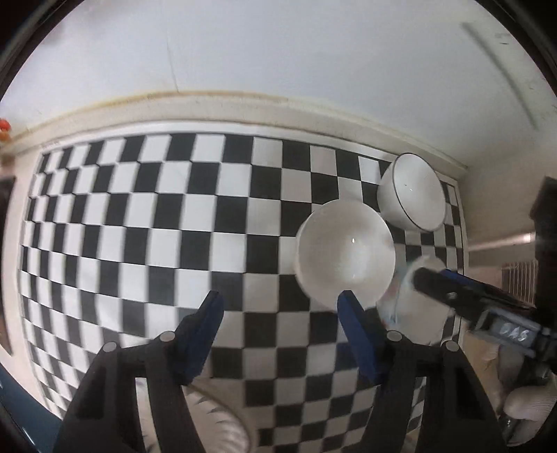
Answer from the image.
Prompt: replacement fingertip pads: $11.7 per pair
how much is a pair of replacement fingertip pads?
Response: $11.7 per pair

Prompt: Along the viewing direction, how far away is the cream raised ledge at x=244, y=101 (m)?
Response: From the viewpoint of this photo, the cream raised ledge at x=244, y=101 is 0.236 m away.

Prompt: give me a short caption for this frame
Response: A black gripper reaches toward white cylindrical objects on a checkered surface.

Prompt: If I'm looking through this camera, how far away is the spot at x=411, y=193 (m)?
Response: The camera is separated from the spot at x=411, y=193 by 0.296 m.

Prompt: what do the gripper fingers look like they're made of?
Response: They look like black plastic or rubber.

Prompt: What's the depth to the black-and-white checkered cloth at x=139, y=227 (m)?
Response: The distance from the camera to the black-and-white checkered cloth at x=139, y=227 is 0.220 m.

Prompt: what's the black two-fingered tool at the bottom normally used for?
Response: It's a gripper, used for grasping and picking up objects.

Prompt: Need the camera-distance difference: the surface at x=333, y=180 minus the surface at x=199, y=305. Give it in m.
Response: Relative to the camera, the surface at x=333, y=180 is deeper than the surface at x=199, y=305 by 0.063 m.

